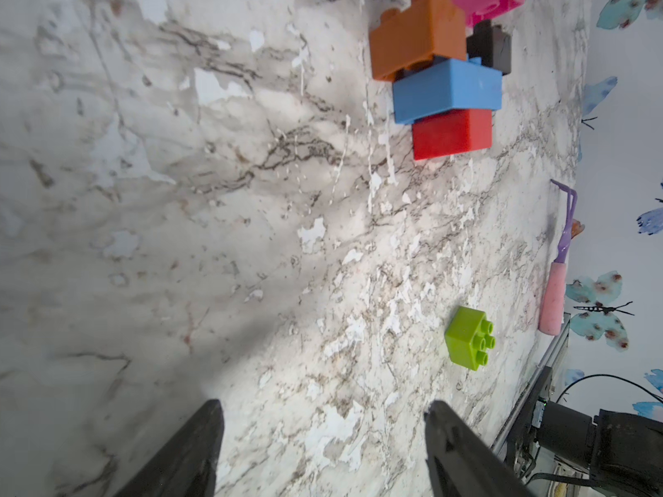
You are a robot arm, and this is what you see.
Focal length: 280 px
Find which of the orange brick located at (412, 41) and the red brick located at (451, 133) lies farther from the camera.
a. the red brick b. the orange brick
a
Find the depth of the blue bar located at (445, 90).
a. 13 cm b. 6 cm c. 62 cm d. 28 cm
a
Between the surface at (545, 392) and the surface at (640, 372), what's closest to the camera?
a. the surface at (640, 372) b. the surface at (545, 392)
b
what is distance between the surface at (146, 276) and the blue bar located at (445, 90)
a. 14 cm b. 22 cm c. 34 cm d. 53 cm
a
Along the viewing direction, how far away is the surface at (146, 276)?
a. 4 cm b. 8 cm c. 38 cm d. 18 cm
b
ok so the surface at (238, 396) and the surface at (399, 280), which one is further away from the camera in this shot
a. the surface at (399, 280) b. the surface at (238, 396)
a
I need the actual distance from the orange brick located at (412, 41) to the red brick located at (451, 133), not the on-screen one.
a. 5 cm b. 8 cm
a
